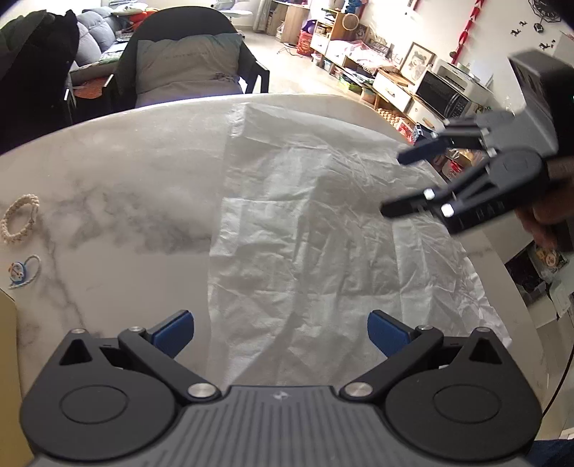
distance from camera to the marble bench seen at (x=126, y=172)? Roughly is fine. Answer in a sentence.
The marble bench seen at (x=126, y=172) has a depth from the camera of 26 cm.
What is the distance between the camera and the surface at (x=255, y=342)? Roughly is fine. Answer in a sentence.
In this image, the depth of the surface at (x=255, y=342) is roughly 19 cm.
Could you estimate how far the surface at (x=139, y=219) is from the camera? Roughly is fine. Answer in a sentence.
The surface at (x=139, y=219) lies at roughly 23 cm from the camera.
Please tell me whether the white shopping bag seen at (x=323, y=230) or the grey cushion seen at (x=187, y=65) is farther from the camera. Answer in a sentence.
Ranking the white shopping bag seen at (x=323, y=230) and the grey cushion seen at (x=187, y=65) by depth, the farther comes out as the grey cushion.
